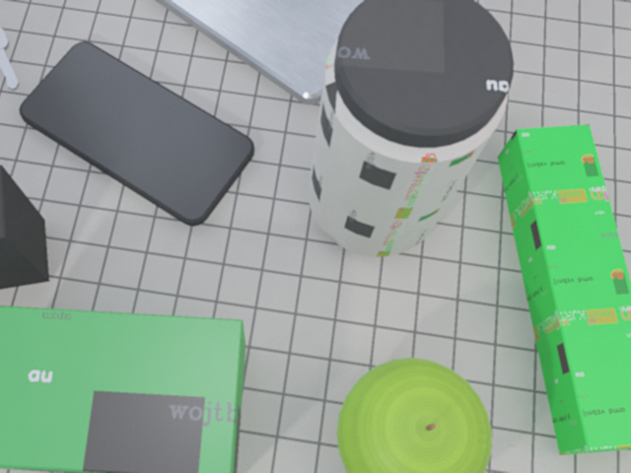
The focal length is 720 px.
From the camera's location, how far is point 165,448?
321mm

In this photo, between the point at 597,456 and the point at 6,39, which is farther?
the point at 6,39

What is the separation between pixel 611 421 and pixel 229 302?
21.1cm

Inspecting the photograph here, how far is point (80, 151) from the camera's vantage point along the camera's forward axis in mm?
431

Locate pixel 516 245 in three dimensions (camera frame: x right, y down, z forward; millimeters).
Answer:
(120, 6, 436)

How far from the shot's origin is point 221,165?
1.424ft

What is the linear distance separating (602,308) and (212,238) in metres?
0.220

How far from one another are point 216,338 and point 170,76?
0.661ft

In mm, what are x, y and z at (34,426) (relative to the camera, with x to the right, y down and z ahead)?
(-128, 87, 320)

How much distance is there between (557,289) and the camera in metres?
0.390

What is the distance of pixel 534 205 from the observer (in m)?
0.406

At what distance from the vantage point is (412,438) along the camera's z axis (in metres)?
0.327

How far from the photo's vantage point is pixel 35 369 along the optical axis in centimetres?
32.9

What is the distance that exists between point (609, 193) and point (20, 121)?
1.220 feet

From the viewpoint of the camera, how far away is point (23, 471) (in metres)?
0.374

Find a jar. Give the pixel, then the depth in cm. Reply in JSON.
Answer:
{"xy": [404, 118], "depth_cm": 28.9}

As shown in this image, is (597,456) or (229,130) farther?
(229,130)
